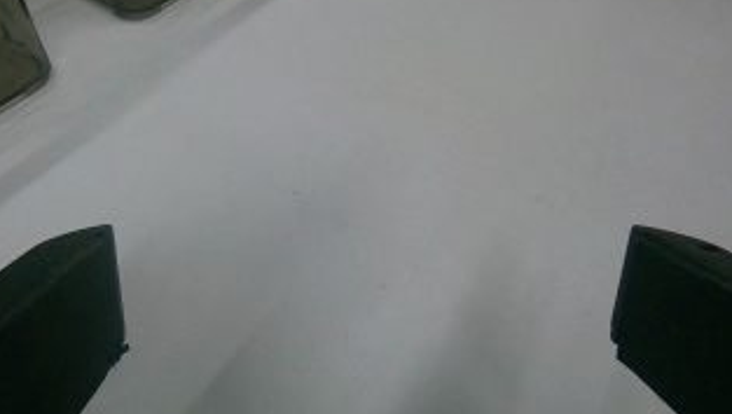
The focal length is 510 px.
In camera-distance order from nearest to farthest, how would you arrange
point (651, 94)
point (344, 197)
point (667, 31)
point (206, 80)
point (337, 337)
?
point (337, 337) < point (344, 197) < point (206, 80) < point (651, 94) < point (667, 31)

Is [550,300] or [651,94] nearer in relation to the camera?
[550,300]

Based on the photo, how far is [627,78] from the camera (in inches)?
8.61

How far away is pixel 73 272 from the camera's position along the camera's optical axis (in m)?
0.069

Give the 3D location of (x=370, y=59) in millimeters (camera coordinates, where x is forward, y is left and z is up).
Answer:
(201, -1, 58)

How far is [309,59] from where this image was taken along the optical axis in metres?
0.196

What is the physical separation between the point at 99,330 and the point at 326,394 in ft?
0.205

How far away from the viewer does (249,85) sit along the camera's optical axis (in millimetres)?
182

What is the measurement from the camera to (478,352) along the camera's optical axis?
13.6cm

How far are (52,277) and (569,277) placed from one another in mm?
137

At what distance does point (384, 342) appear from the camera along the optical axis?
13.3cm

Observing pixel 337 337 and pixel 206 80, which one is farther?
pixel 206 80

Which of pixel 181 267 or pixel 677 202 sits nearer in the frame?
pixel 181 267

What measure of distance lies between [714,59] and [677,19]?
0.096 feet

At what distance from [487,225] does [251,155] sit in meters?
0.078

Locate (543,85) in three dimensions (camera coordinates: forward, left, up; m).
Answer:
(0.208, -0.070, 0.048)

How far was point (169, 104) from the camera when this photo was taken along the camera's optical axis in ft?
0.560

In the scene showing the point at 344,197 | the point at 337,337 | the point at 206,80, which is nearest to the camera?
the point at 337,337

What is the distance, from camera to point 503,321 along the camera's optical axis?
5.62 inches

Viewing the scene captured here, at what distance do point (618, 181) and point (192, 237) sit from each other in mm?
143

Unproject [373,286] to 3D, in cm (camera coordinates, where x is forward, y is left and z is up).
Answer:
(14.2, -0.2, -2.2)

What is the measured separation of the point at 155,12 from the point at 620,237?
0.189 meters

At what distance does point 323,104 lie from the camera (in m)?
0.182
